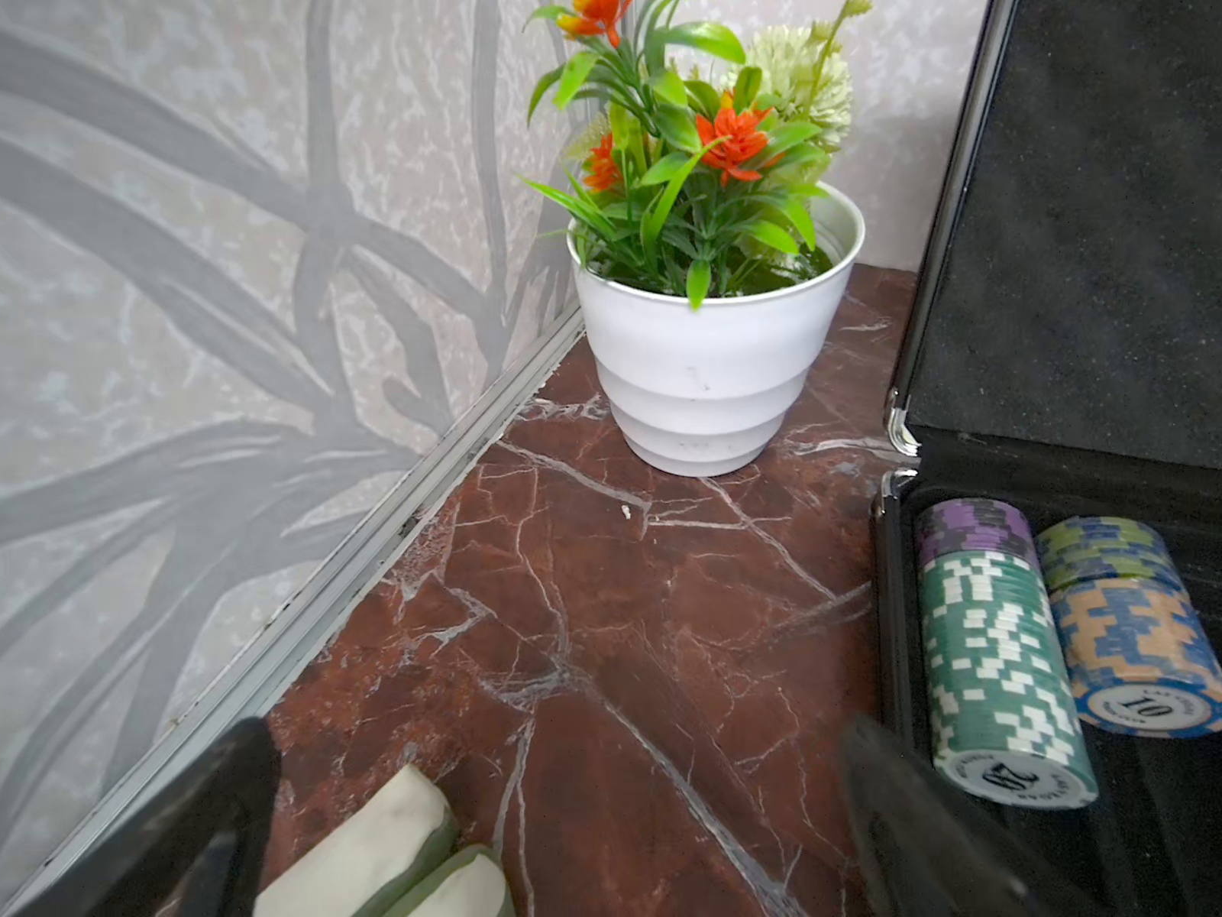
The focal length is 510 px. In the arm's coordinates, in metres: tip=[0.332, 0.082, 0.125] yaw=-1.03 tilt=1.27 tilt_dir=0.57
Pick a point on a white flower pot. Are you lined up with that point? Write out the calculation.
White flower pot: at (710, 374)
Going straight down, the gripper lands at: (614, 872)
Offset right in the image ~ 0.052 m
Offset up in the image ~ 0.143 m
Image right, in the arm's axes = (cos(yaw), sin(yaw)) = (cos(-1.03), sin(-1.03)) = (0.515, -0.857)
Image up, in the arm's axes = (-sin(yaw), cos(yaw)) = (0.857, 0.515)
Move = offset right * image right + offset up * image up = 0.052 * (0.515, -0.857) + 0.143 * (0.857, 0.515) = (0.149, 0.029) m
Goal = tip + move = (0.332, 0.082) + (0.149, 0.029) = (0.481, 0.111) m
Distance to move = sqrt(0.149**2 + 0.029**2) = 0.152 m
Lined up (within 0.02 m)? 0.152 >= 0.02, so no
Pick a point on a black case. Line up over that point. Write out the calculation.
Black case: at (1124, 238)
Going straight down, the gripper lands at: (614, 872)
Offset right in the image ~ 0.207 m
Offset up in the image ~ 0.159 m
Image right, in the arm's axes = (cos(yaw), sin(yaw)) = (cos(-1.03), sin(-1.03)) = (0.515, -0.857)
Image up, in the arm's axes = (-sin(yaw), cos(yaw)) = (0.857, 0.515)
Move = offset right * image right + offset up * image up = 0.207 * (0.515, -0.857) + 0.159 * (0.857, 0.515) = (0.243, -0.096) m
Goal = tip + move = (0.332, 0.082) + (0.243, -0.096) = (0.575, -0.014) m
Distance to move = sqrt(0.243**2 + (-0.096)**2) = 0.261 m
Already lined up (within 0.02 m)? 0.261 >= 0.02, so no
